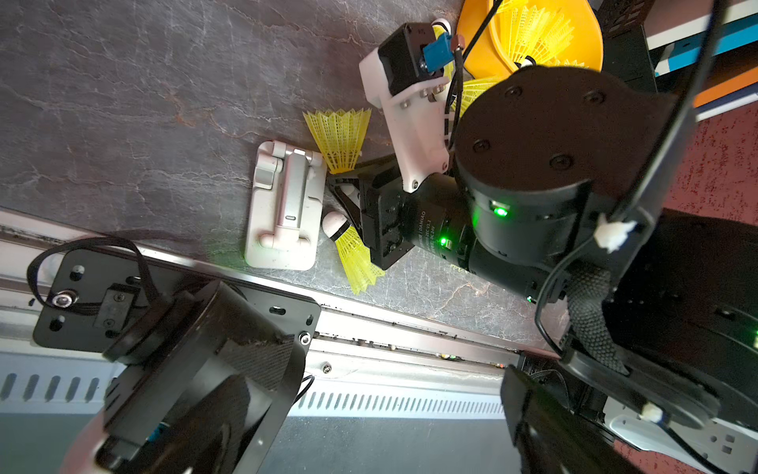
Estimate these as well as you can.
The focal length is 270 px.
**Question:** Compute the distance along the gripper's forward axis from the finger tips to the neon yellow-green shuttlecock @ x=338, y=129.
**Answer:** approx. 0.203 m

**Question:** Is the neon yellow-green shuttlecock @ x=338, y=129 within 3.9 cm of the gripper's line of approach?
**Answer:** nope

